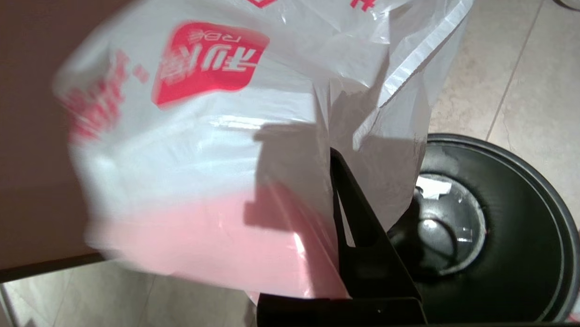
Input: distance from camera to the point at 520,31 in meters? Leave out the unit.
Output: 0.548
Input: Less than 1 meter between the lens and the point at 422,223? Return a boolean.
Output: True
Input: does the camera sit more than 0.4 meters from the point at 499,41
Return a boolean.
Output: True
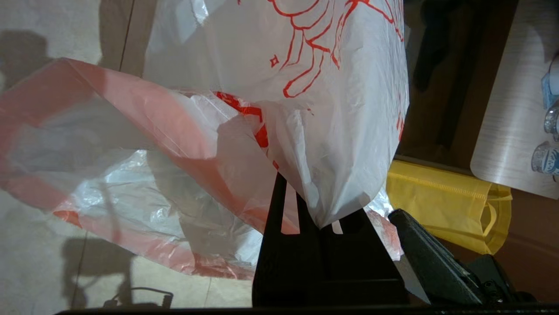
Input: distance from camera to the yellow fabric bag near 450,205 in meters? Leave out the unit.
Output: 0.750
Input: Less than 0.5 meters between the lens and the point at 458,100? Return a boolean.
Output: False
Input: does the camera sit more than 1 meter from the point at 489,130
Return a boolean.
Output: False
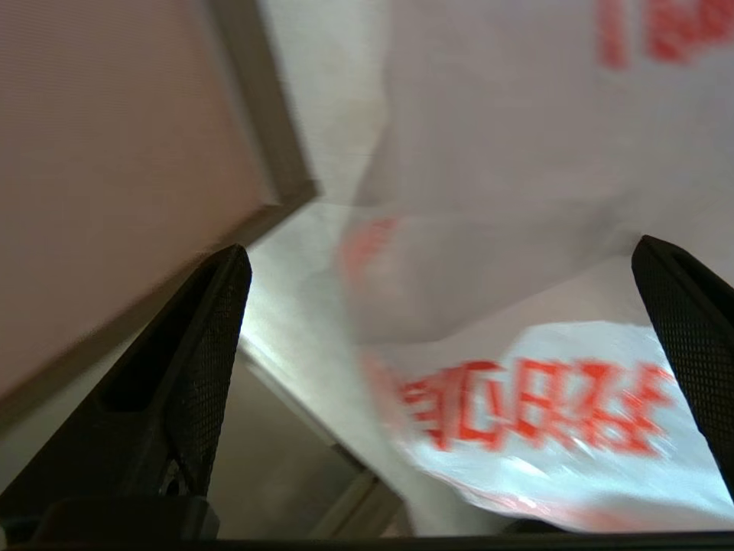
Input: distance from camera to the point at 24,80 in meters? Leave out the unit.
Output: 0.261
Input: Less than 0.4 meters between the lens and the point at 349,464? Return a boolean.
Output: False
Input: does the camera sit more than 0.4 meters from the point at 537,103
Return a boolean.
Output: False
